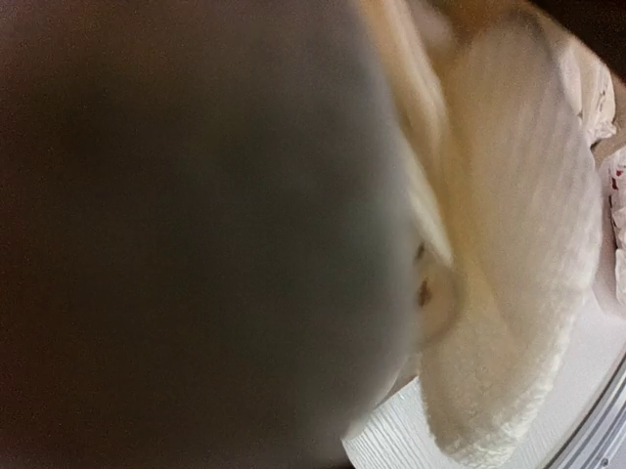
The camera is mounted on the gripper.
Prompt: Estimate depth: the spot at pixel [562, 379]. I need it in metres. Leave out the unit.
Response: 0.257

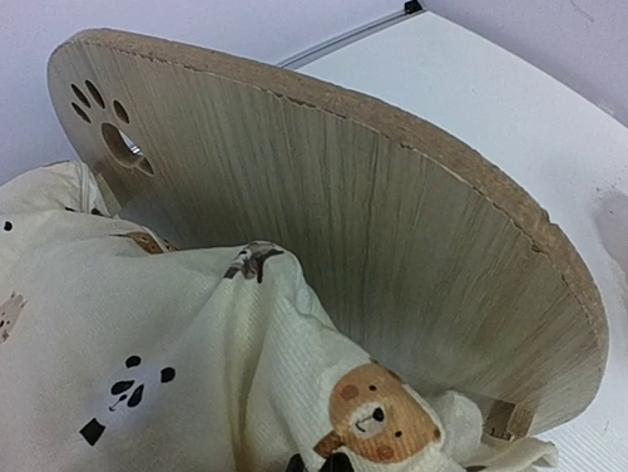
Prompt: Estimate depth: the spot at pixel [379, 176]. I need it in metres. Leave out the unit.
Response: 0.127

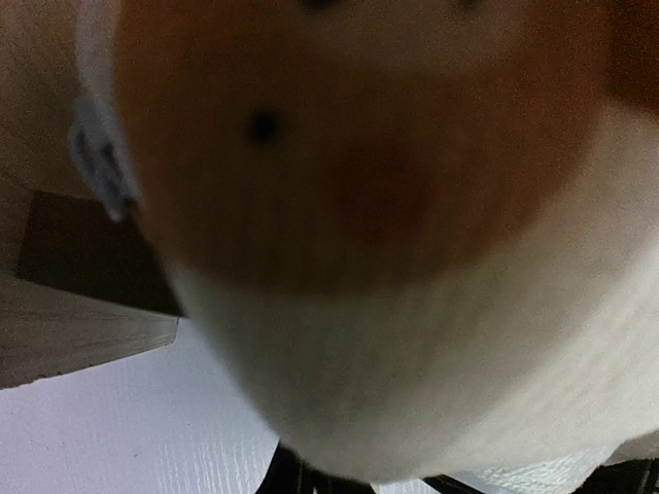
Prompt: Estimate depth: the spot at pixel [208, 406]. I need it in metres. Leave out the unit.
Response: 0.145

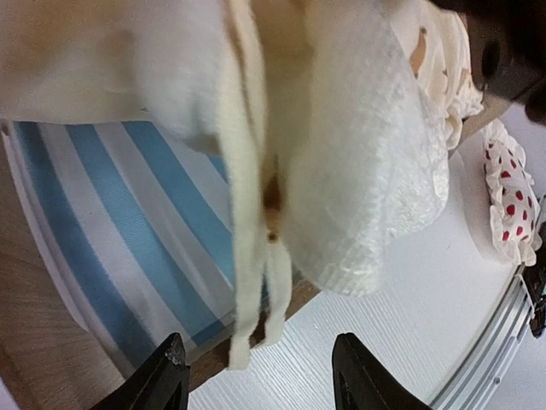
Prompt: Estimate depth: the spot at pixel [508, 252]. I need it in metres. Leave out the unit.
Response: 0.340

